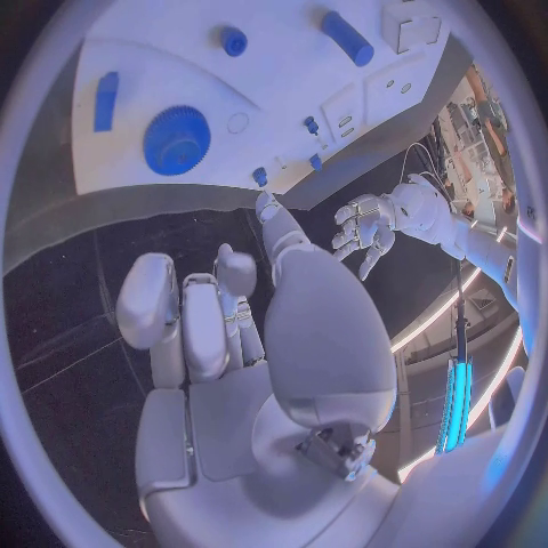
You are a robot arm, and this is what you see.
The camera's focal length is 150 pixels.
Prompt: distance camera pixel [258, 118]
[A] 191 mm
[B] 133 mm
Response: [B] 133 mm

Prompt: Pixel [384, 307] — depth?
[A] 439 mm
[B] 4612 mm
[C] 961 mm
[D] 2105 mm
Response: [C] 961 mm

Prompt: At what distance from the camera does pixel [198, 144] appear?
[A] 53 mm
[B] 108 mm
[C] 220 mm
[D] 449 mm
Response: [B] 108 mm

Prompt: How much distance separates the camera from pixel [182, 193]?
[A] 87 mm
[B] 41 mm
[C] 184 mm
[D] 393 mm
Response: [C] 184 mm

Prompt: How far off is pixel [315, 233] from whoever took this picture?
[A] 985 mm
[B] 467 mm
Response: [A] 985 mm

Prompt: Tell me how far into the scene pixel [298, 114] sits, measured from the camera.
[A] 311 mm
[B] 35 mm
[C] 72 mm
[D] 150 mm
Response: [D] 150 mm

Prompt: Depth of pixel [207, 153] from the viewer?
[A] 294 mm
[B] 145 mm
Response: [B] 145 mm

